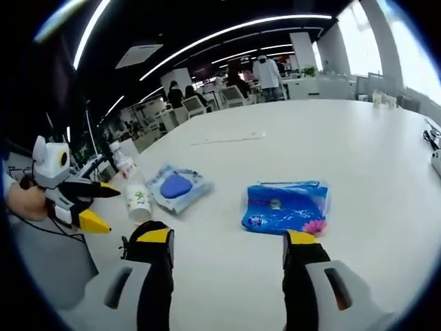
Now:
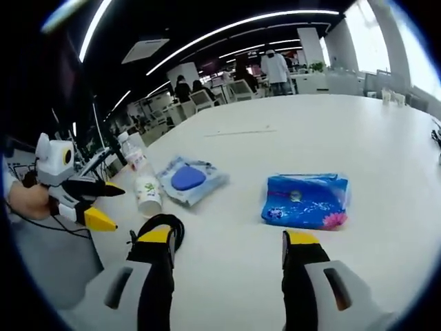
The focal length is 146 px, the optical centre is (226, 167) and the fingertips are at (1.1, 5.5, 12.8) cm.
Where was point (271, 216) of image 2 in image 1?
[251, 223]
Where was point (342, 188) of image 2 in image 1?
[322, 196]
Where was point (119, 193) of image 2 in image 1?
[115, 194]
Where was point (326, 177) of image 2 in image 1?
[307, 185]
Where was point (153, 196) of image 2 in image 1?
[142, 204]
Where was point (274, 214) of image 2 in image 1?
[254, 221]
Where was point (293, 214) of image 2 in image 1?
[273, 221]
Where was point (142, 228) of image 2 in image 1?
[133, 234]
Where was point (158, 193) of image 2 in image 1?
[148, 201]
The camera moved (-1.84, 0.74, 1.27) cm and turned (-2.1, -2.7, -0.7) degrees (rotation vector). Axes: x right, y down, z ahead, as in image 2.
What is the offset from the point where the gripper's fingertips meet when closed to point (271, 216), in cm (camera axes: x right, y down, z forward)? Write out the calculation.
Same point in image 1: (251, 223)
Lens distortion: too large to triangulate
Depth ≈ 19.8 cm
Right of the camera ≈ 6.5 cm
Down from the camera ≈ 7.1 cm
From the fingertips = (right, down, depth) - fingertips = (6.5, 7.1, 19.8) - (1.1, 5.5, 12.8) = (5.4, 1.6, 7.0) cm
Between the fingers? no
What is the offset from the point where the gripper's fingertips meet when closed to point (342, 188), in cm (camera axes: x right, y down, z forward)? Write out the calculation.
Same point in image 1: (322, 196)
Lens distortion: too large to triangulate
Depth ≈ 15.9 cm
Right of the camera ≈ 16.7 cm
Down from the camera ≈ 3.0 cm
From the fingertips = (right, down, depth) - fingertips = (16.7, 3.0, 15.9) - (1.1, 5.5, 12.8) = (15.6, -2.5, 3.1) cm
Between the fingers? no
